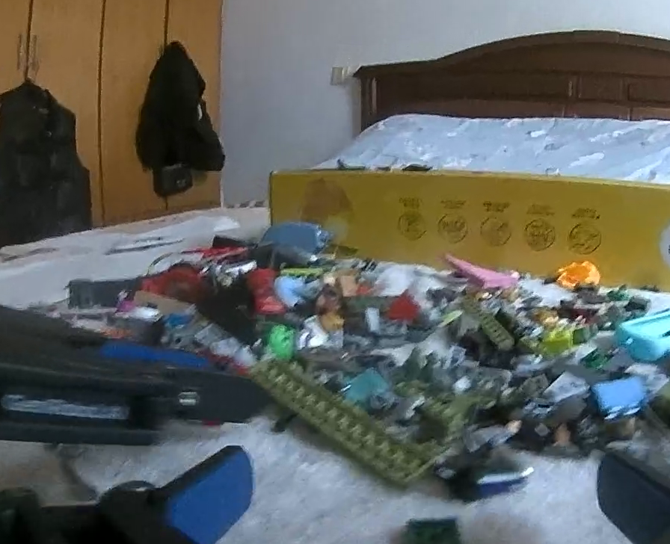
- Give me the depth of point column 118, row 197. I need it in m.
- 2.52 metres.
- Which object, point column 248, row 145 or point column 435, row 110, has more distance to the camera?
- Point column 248, row 145.
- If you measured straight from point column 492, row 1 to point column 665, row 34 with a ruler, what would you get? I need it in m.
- 0.75 metres.
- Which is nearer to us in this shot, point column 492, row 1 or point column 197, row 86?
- Point column 492, row 1.
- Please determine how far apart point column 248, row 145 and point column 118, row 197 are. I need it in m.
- 0.79 metres.
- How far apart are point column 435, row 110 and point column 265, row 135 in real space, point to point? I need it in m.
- 0.98 metres.
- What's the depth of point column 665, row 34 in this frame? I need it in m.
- 1.79 metres.
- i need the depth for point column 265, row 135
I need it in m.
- 2.90 metres.
